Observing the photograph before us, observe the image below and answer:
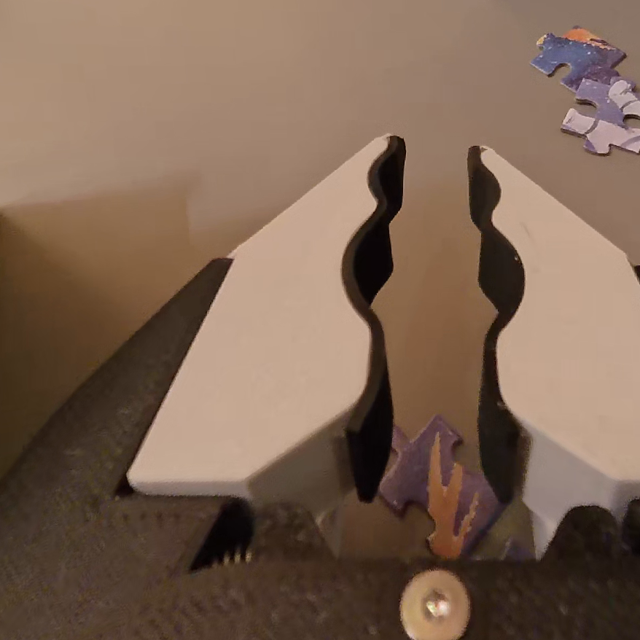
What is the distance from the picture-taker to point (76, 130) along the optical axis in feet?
0.881

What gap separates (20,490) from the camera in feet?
0.251

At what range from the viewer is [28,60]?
0.295m

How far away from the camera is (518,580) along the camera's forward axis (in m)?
0.055

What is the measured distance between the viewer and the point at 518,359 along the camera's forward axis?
0.077 m

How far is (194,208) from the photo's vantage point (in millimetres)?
235

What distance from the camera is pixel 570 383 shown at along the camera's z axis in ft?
0.238

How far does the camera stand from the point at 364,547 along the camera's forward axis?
17.5cm

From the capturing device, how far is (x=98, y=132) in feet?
0.868
